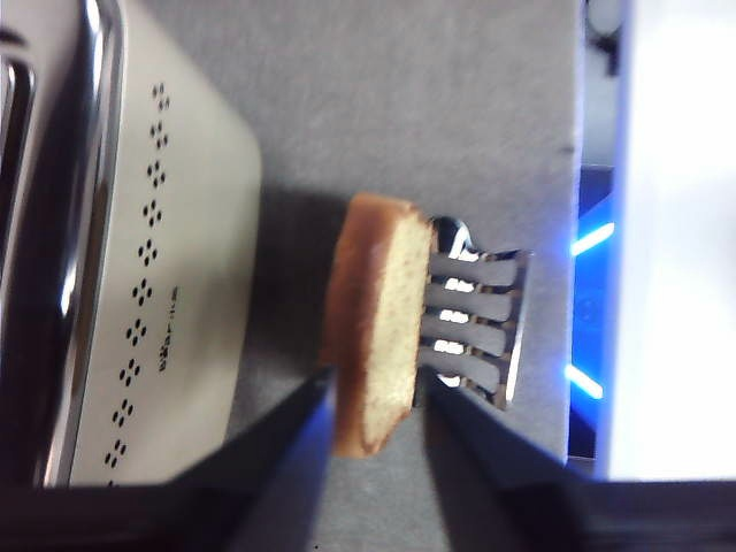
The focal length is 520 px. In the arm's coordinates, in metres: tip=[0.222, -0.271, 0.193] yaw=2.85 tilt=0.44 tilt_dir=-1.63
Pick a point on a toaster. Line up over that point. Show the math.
Toaster: pixel (131, 167)
Where the gripper would land: (395, 359)
Error right in the image ~ -0.079 m
Error up in the image ~ 0.064 m
Image right, in the arm's axes = (cos(yaw), sin(yaw)) = (cos(2.85), sin(2.85)) = (-0.958, 0.287)
Image up, in the arm's axes = (-sin(yaw), cos(yaw)) = (-0.287, -0.958)
Move = error right * image right + error up * image up = -0.079 * (-0.958, 0.287) + 0.064 * (-0.287, -0.958) = (0.057, -0.084) m
Goal = tip + move = (0.222, -0.271) + (0.057, -0.084) = (0.279, -0.355) m
Distance to move = sqrt(0.057**2 + (-0.084)**2) = 0.102 m
Lined up before the move (within 0.02 m)? 0.102 >= 0.02, so no
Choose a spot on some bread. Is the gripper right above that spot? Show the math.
Bread: pixel (382, 252)
Where the gripper would land: (395, 359)
Error right in the image ~ -0.002 m
Error up in the image ~ 0.039 m
Image right, in the arm's axes = (cos(yaw), sin(yaw)) = (cos(2.85), sin(2.85)) = (-0.958, 0.287)
Image up, in the arm's axes = (-sin(yaw), cos(yaw)) = (-0.287, -0.958)
Move = error right * image right + error up * image up = -0.002 * (-0.958, 0.287) + 0.039 * (-0.287, -0.958) = (-0.009, -0.038) m
Goal = tip + move = (0.222, -0.271) + (-0.009, -0.038) = (0.213, -0.309) m
Distance to move = sqrt((-0.009)**2 + (-0.038)**2) = 0.039 m
Lined up (within 0.02 m)? 0.039 >= 0.02, so no
